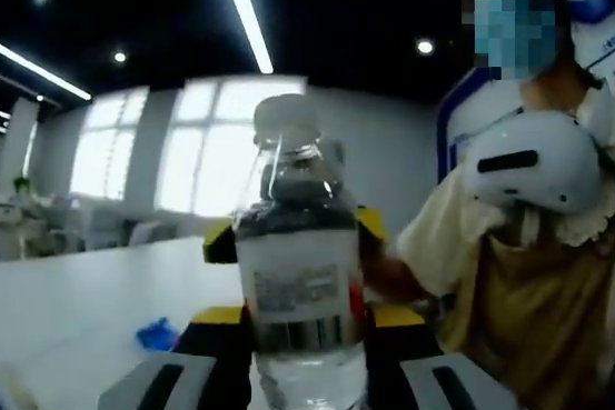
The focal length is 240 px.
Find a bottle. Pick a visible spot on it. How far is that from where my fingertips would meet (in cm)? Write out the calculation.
Where the fingertips would meet: pixel (299, 294), depth ≈ 12.4 cm
Bottle: pixel (297, 233), depth ≈ 7.8 cm
Ahead = object depth − fingertip depth = 7.8 − 12.4 = -4.6 cm
Right of the fingertips ≈ 0.0 cm
Down from the fingertips ≈ -4.0 cm
Total distance = √(ahead² + right² + down²) = √((-4.6)² + 0.0² + (-4.0)²) = 6.1 cm
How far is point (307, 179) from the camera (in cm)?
8.9
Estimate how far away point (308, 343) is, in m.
0.07
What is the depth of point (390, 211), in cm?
236.8
